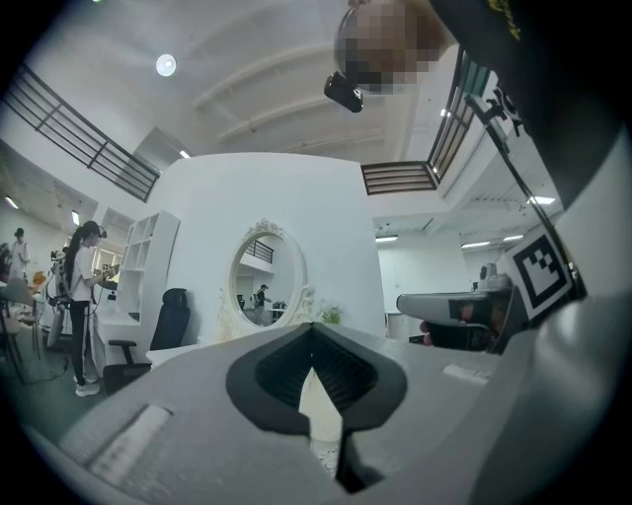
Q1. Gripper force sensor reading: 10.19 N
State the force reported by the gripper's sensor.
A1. The gripper force sensor reads 10.19 N.

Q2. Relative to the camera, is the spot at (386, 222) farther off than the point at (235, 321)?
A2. yes

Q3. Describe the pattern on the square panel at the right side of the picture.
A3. It has a blocky black-and-white pattern like a fiducial marker.

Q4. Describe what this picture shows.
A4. A fisheye view from a gripper shows a bright, white-walled indoor space with an ornate oval mirror, an office chair, empty shelves, and people standing on the left.

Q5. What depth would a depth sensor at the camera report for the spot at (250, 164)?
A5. 4.3 ft

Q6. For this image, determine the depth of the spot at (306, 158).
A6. 3.8 ft

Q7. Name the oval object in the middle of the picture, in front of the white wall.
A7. A mirror with an ornate white frame

